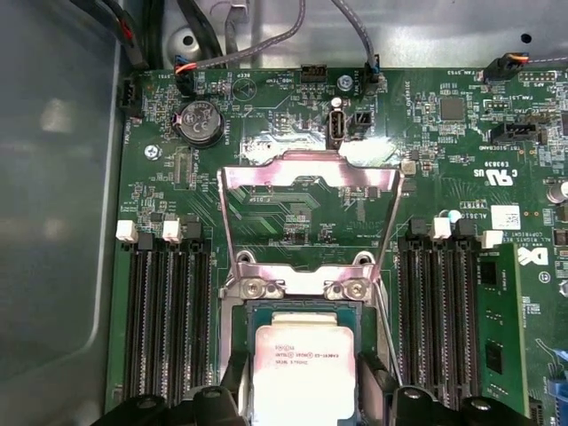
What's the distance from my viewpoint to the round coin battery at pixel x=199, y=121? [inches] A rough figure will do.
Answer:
The camera sees the round coin battery at pixel x=199, y=121 at a depth of 7 inches.
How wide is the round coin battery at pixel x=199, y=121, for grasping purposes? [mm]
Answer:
The width across the round coin battery at pixel x=199, y=121 works out to 23 millimeters.
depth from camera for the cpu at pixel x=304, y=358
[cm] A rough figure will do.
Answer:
In camera coordinates, the cpu at pixel x=304, y=358 has a depth of 15 centimeters.
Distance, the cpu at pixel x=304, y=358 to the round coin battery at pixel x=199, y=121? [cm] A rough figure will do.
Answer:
As the crow flies, the cpu at pixel x=304, y=358 to the round coin battery at pixel x=199, y=121 is 12 centimeters.
